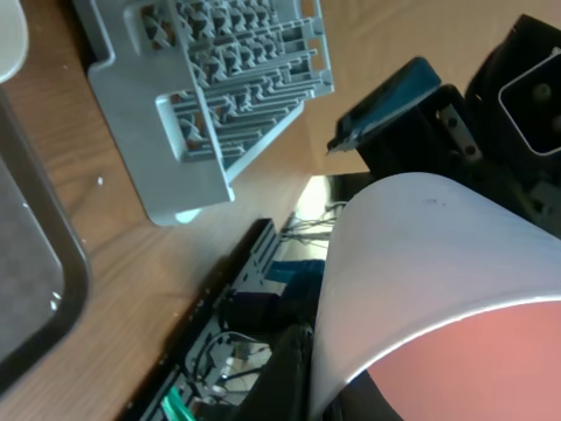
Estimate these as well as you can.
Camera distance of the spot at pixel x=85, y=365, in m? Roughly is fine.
The spot at pixel x=85, y=365 sits about 0.33 m away.
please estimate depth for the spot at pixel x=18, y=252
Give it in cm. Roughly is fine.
28 cm, roughly.
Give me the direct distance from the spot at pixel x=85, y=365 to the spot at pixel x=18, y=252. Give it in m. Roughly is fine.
Somewhere around 0.11 m.
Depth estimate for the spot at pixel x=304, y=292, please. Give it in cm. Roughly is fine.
That's 43 cm.
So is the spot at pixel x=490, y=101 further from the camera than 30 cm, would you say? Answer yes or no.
no
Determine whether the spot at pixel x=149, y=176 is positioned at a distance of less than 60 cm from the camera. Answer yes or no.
yes
